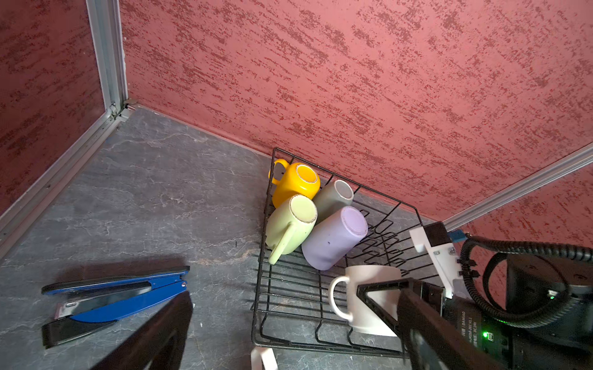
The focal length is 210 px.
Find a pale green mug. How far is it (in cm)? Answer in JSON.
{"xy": [291, 221], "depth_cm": 35.8}
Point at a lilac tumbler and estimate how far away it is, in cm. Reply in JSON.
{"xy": [334, 236], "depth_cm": 37.8}
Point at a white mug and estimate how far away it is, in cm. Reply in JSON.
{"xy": [365, 321], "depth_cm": 28.7}
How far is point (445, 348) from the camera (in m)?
0.07
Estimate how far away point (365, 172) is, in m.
0.68
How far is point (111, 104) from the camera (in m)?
0.48
